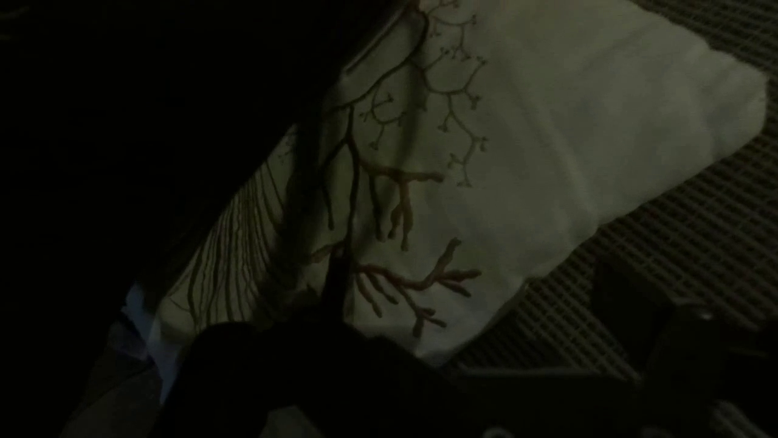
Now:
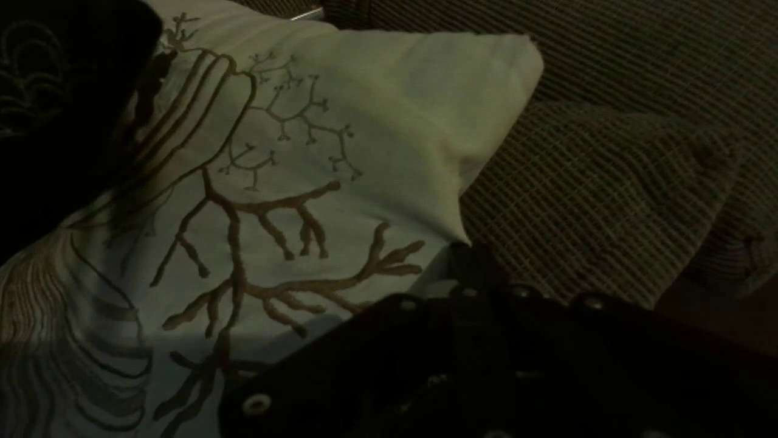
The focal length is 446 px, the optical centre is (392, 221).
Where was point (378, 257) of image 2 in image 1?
moved
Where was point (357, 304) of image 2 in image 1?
moved
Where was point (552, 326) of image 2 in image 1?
on the gripper
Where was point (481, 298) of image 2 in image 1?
on the gripper
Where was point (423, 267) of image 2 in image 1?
moved
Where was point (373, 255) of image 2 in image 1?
moved
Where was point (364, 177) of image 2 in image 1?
moved
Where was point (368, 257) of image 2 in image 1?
moved
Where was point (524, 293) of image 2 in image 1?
on the gripper
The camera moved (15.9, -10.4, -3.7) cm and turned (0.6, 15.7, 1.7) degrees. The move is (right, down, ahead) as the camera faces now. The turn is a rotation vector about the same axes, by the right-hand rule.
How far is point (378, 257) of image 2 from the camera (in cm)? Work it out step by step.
Match in image 1: it moved, so can't triangulate
Depth ≈ 16.6 cm
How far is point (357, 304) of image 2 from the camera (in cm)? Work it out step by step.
Match in image 1: it moved, so can't triangulate
Depth ≈ 15.9 cm
